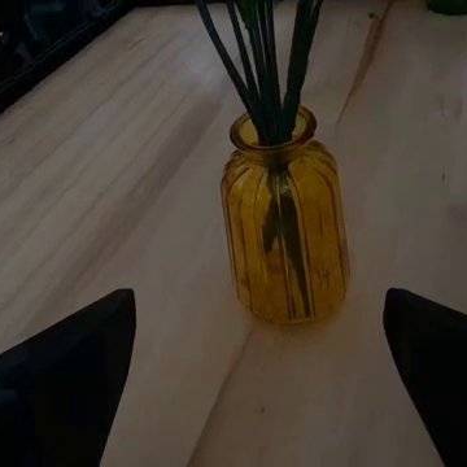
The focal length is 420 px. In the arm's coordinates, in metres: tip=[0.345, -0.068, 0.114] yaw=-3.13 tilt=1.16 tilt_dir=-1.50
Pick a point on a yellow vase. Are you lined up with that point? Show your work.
Yellow vase: at (286, 222)
Going straight down, the gripper lands at: (280, 464)
Offset right in the image ≈ 0.013 m
Offset up in the image ≈ 0.079 m
Image right, in the arm's axes = (cos(yaw), sin(yaw)) = (cos(-3.13), sin(-3.13)) = (-1.000, -0.012)
Image up, in the arm's axes = (-sin(yaw), cos(yaw)) = (0.012, -1.000)
Move = offset right × image right + offset up × image up = 0.013 × (-1.000, -0.012) + 0.079 × (0.012, -1.000) = (-0.012, -0.079) m
Goal = tip + move = (0.345, -0.068) + (-0.012, -0.079) = (0.333, -0.147) m
Length of the move = √((-0.012)² + (-0.079)²) = 0.080 m
Lined up (within 0.02 m)? 0.080 ≥ 0.02, so no
